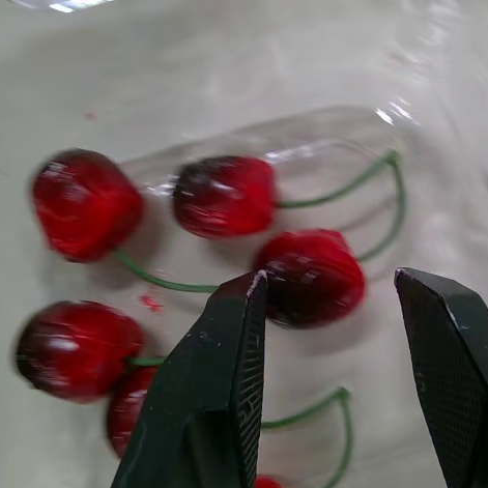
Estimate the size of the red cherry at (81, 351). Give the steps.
Real size ≈ 2.6 cm
Edges: (27, 324), (123, 373)
Size in the image = √((123 − 27)² + (373 − 324)²) = 108 px
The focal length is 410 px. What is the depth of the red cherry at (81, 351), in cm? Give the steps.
Depth = focal length × real size ÷ size in the image = 410 × 2.6 ÷ 108 = 9.9 cm
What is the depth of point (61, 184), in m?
0.105
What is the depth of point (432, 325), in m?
0.083
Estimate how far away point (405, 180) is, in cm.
12.5
